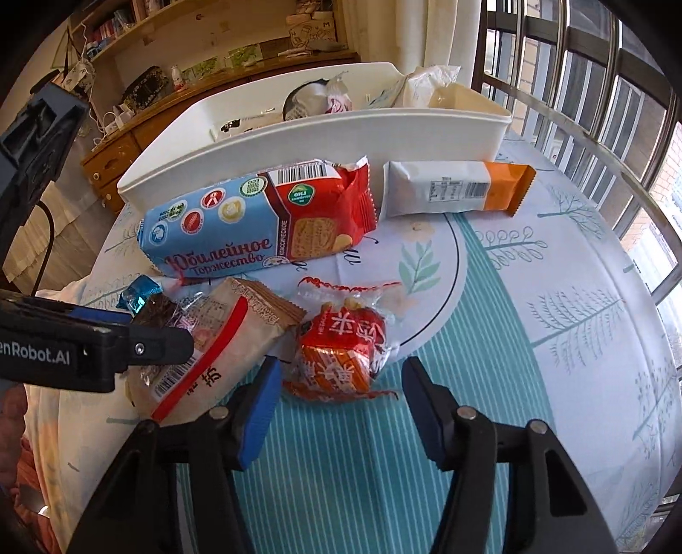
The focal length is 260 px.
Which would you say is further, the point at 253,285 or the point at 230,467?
the point at 253,285

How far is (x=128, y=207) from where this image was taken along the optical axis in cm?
28.1

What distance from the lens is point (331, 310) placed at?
12.7 centimetres

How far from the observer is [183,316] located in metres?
0.14

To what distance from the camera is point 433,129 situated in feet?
0.45

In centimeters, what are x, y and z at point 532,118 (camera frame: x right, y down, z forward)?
(38.5, -35.4, 32.7)

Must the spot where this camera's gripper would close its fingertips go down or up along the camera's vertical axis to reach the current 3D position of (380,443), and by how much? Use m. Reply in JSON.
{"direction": "down", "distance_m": 0.039}

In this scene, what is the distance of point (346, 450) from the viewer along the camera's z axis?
11.5 cm

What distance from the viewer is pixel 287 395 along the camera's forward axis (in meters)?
0.13

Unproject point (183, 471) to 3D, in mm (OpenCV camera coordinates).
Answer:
(-95, 107, 108)

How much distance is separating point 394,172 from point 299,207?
69mm

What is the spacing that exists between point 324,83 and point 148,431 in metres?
0.21

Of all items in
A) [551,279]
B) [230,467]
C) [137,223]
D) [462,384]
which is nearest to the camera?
[230,467]

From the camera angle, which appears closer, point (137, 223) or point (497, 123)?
point (497, 123)

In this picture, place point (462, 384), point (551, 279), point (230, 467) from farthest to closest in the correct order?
1. point (551, 279)
2. point (462, 384)
3. point (230, 467)

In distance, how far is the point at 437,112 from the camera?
0.12 meters

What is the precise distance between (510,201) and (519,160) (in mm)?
139

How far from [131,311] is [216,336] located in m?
0.09

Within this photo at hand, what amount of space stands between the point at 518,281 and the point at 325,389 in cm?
15.0

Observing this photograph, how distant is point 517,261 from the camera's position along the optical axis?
16.5 cm

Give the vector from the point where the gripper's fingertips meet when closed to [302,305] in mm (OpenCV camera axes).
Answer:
(-26, -29, 32)

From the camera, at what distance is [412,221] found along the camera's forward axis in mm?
194

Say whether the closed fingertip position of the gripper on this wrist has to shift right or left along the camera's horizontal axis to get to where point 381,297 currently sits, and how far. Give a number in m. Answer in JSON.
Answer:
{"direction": "right", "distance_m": 0.023}

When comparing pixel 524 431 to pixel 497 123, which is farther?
pixel 497 123

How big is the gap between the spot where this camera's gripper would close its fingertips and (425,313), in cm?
6.0

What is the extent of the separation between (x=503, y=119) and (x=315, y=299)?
0.592 ft

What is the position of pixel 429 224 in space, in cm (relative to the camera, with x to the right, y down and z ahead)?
(6.9, -5.4, 19.1)
